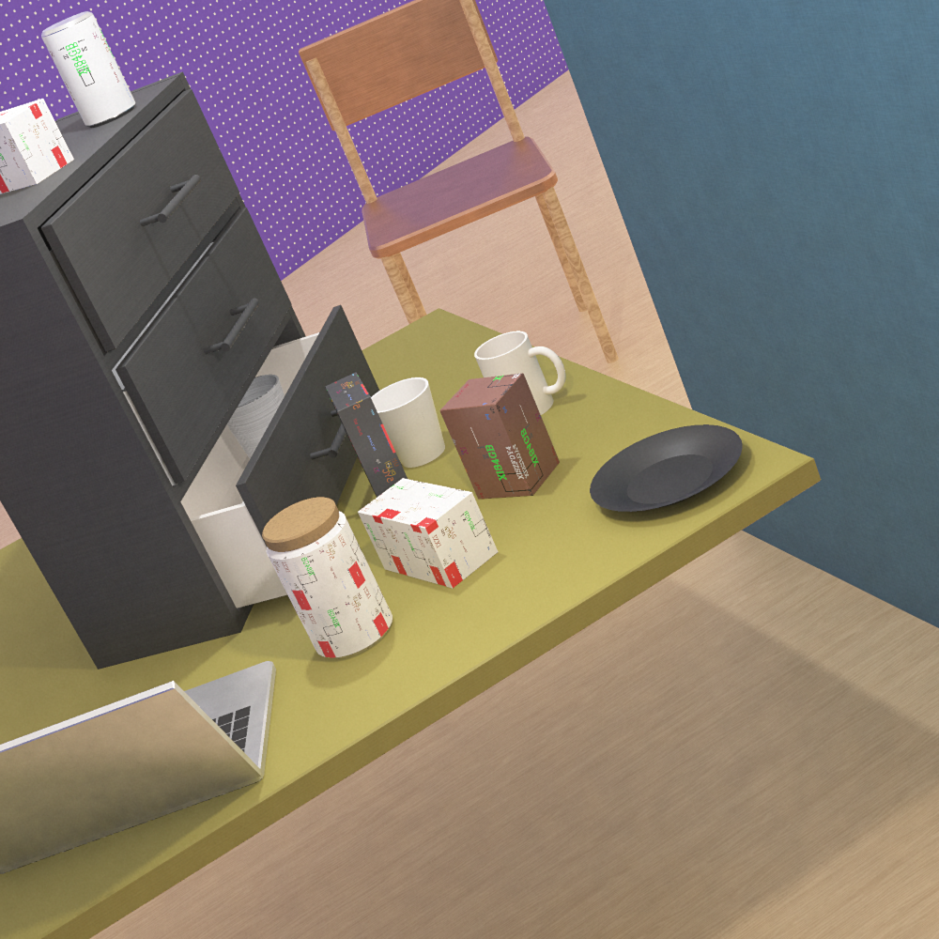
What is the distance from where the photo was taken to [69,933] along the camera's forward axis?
147.3cm

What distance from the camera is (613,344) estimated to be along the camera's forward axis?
150.49 inches

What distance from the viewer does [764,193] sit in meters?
2.215

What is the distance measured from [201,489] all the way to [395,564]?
15.46 inches

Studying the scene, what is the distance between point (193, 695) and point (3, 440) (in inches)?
13.44

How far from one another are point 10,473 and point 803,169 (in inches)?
41.45

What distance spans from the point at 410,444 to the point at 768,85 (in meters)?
0.640

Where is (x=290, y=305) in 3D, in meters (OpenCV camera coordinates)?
(-0.239, -0.219, 2.190)

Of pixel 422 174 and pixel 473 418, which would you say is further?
pixel 422 174

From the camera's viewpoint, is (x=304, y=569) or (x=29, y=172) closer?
(x=304, y=569)

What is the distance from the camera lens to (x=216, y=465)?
214.6 centimetres

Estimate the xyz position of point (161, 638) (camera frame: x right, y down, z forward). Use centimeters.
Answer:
(-34.8, 19.1, 185.3)

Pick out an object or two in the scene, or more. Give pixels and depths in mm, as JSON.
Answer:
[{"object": "box", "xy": [366, 433], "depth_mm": 1839}, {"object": "can", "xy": [88, 69], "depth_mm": 1923}]

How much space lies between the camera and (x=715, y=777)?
2311mm

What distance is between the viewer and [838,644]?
2.475m

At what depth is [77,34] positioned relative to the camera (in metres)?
1.908

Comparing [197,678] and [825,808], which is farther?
[825,808]

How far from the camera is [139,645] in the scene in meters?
1.862
